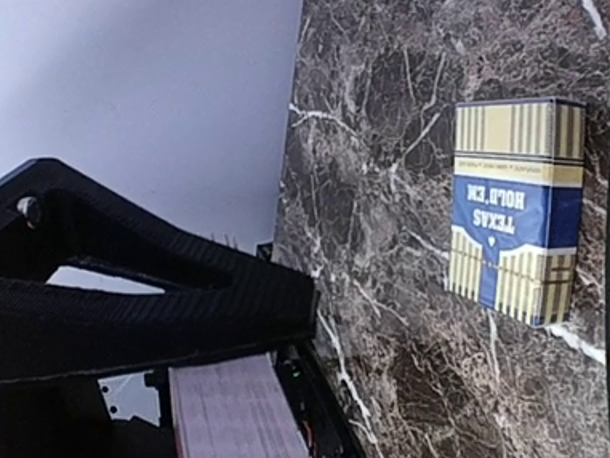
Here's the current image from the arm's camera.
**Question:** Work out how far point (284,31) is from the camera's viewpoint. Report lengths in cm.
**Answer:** About 55 cm.

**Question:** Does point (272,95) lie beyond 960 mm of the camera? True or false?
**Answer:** False.

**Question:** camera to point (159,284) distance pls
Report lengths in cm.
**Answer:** About 11 cm.

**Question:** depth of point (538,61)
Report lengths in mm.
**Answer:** About 219 mm.

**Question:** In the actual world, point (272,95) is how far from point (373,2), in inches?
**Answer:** About 9 in.

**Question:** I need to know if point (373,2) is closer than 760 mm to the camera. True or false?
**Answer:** True.

